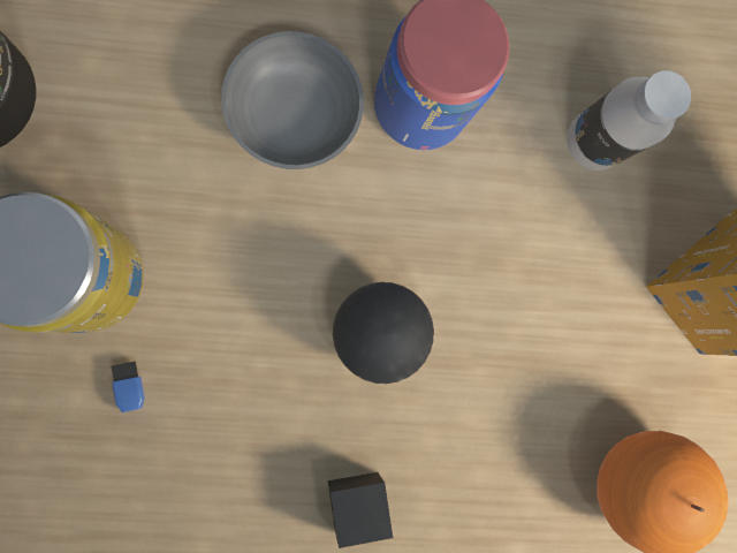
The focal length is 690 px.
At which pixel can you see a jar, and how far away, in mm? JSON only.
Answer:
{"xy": [63, 267], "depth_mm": 354}

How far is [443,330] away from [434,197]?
96 millimetres

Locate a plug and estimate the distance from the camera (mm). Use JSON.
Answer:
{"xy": [127, 387], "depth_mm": 453}

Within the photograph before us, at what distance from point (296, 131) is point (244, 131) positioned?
37 mm

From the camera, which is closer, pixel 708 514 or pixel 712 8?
pixel 708 514

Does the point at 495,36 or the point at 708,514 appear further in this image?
the point at 708,514

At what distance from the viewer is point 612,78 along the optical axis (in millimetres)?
523

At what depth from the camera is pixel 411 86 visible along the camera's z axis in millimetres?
408

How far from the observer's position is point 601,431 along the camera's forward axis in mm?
498

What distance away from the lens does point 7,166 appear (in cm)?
46.7

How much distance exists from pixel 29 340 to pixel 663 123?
0.434m

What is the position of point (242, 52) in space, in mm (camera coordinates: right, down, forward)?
(-85, -151, 465)

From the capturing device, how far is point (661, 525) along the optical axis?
426mm

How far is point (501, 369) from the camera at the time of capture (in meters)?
0.494

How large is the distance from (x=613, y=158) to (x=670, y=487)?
0.724ft

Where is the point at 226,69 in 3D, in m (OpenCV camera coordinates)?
(-0.101, -0.147, 0.489)

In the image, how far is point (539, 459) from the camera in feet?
1.612

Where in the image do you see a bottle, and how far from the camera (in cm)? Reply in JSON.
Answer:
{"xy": [628, 120], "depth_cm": 43.7}

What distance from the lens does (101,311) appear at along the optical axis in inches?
15.73

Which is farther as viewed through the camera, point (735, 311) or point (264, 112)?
point (264, 112)

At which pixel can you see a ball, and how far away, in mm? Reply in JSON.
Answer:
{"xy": [382, 332], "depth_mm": 419}
